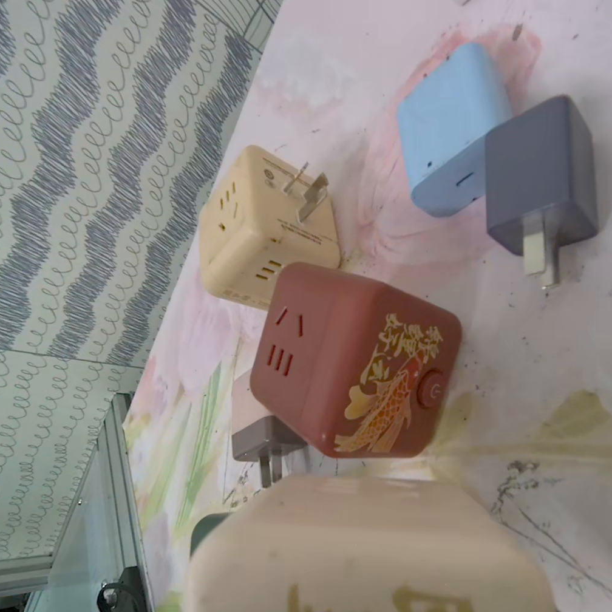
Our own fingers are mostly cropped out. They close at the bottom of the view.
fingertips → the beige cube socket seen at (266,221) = 15.5 centimeters
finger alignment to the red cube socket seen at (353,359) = left 0.2 centimeters, up 3.0 centimeters
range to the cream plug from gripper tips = 4.2 centimeters
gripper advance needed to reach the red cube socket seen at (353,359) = 5.2 centimeters
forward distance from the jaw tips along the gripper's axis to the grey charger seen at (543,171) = 7.0 centimeters
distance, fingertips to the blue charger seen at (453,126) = 14.6 centimeters
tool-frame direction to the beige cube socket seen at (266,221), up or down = up
